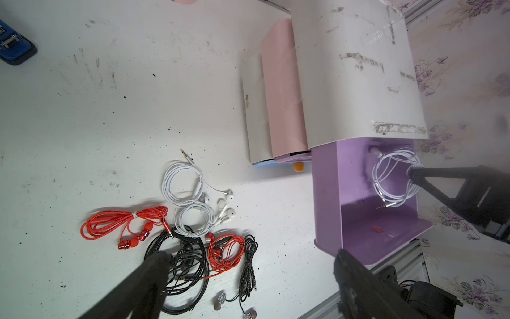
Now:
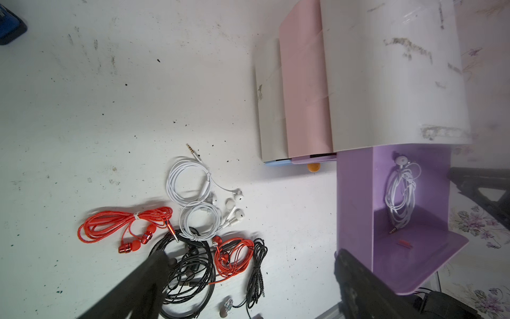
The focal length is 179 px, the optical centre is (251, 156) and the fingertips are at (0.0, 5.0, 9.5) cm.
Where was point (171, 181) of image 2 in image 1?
[166, 182]
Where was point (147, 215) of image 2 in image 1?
[144, 214]
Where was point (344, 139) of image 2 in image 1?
[315, 137]
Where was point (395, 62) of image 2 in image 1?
[348, 72]
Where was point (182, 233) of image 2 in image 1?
[177, 230]
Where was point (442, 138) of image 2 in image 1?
[395, 133]
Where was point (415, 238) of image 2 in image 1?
[386, 224]
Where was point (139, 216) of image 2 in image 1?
[137, 214]
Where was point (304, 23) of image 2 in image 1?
[280, 41]
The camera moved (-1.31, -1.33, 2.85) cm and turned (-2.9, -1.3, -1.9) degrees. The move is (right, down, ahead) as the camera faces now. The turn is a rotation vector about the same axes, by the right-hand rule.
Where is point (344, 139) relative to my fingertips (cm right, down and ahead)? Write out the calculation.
Same point in image 1: (315, 137)
Lens distortion: small
Corrected for the turn = (315, 137) rotated by (2.9, 1.3, 1.9) degrees = (321, 130)
Parallax in x = 321 - 344 = -23 px
Pixels from centre = 321 - 251 = 70 px
Depth = (focal length · move right - pixels from centre · move ahead) / parallax = (179 · (-1.31) - 70 · 2.85) / (-23) = (-234.49 - 199.5) / (-23) = -433.99 / (-23) = 18.9 cm
Right of the camera = (x - centre x) · depth / focal length = (344 - 251) · 18.9 / 179 = 9.8 cm
Down from the camera = (y - centre y) · depth / focal length = (139 - 156) · 18.9 / 179 = -1.8 cm
From the fingertips = (right, down, depth) - fingertips = (9.8, -1.8, 18.9) - (0.0, 5.0, 9.5) = (9.8, -6.8, 9.4) cm
If I closed now, would that point be between the fingertips? no
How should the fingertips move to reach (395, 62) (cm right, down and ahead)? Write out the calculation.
Same point in image 1: (348, 72)
Lens distortion: small
Corrected for the turn = (348, 72) rotated by (2.9, 1.3, 1.9) degrees = (359, 63)
Parallax in x = 359 - 395 = -36 px
Pixels from centre = 359 - 251 = 108 px
Depth = (focal length · move right - pixels from centre · move ahead) / parallax = (179 · (-1.31) - 108 · 2.85) / (-36) = (-234.49 - 307.8) / (-36) = -542.29 / (-36) = 15.1 cm
Right of the camera ≈ 12.2 cm
Down from the camera ≈ -7.5 cm
From the fingertips = (right, down, depth) - fingertips = (12.2, -7.5, 15.1) - (0.0, 5.0, 9.5) = (12.2, -12.5, 5.6) cm
If I closed now, would that point be between the fingertips? no
